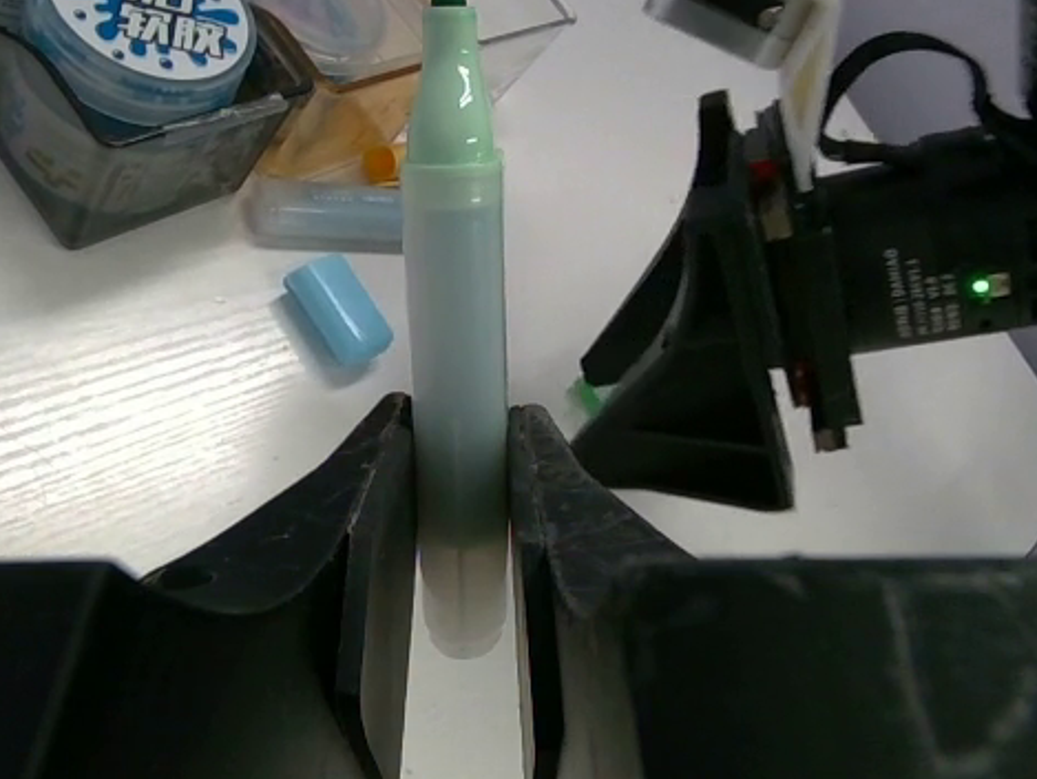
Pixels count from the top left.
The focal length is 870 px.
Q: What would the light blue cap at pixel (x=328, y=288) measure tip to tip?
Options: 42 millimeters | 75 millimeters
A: 42 millimeters
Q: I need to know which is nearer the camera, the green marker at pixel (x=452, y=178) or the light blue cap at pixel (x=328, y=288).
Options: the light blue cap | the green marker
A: the green marker
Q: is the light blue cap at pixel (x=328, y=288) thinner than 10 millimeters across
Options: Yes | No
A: No
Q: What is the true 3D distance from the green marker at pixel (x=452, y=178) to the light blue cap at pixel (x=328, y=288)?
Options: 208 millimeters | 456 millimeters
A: 208 millimeters
